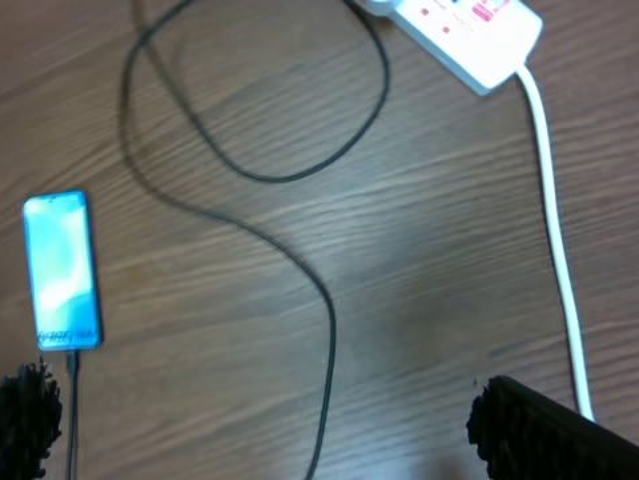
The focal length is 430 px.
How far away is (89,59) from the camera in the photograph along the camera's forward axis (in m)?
0.414

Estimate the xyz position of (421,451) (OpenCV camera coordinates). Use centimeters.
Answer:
(8.6, 18.1, 38.0)

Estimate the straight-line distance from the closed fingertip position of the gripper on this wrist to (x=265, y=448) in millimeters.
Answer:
345

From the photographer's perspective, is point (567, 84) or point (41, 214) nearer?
point (567, 84)

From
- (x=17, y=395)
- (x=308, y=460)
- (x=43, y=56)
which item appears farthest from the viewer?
(x=43, y=56)

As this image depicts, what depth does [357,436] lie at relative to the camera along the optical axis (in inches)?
15.22

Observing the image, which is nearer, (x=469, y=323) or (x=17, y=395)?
(x=17, y=395)

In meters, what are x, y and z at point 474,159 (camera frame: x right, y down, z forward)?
(0.127, -0.067, 0.370)

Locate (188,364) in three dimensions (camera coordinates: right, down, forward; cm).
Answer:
(-12.6, 12.0, 40.6)

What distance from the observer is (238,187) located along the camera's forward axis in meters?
0.396

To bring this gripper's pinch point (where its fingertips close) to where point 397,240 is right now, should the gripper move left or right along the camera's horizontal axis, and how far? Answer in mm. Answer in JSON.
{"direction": "right", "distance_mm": 76}

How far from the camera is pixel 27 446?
0.253 feet

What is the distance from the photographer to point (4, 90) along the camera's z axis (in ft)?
1.404

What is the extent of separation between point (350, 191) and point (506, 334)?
174 millimetres

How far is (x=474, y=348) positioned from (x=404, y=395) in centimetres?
7.1

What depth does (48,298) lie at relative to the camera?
416 millimetres

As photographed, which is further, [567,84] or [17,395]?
[567,84]

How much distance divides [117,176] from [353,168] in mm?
232

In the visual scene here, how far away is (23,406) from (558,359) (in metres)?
0.385

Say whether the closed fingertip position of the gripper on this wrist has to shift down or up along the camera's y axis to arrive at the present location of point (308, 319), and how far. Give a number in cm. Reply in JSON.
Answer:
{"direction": "down", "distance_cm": 3.7}

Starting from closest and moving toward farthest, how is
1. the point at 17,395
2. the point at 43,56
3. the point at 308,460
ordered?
1. the point at 17,395
2. the point at 308,460
3. the point at 43,56

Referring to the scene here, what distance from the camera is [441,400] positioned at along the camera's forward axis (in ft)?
1.237

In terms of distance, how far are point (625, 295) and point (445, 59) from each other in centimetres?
23.2

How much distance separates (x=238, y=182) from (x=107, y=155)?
14.2 centimetres

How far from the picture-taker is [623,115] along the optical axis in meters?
0.356

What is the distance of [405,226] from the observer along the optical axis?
1.240 ft

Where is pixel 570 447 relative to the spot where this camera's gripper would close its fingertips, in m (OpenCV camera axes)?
(0.050, -0.001, -0.021)
